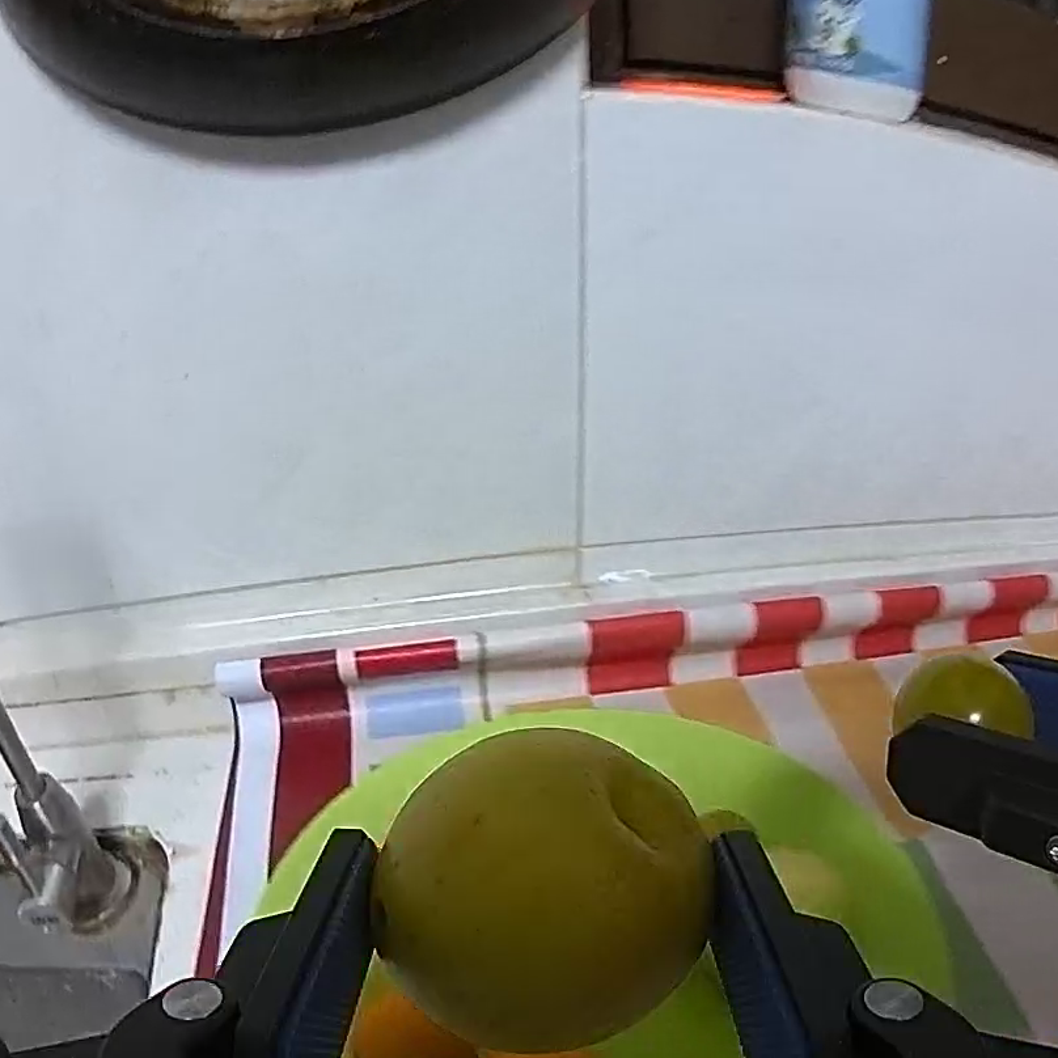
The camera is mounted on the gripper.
Is the breadth of the large yellow-green fruit located at (546,872) smaller than 0.019 m? Answer in JSON. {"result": false}
depth check: the large yellow-green fruit located at (546,872) vs the green tomato located at (968,689), which is farther
Answer in JSON. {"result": "green tomato"}
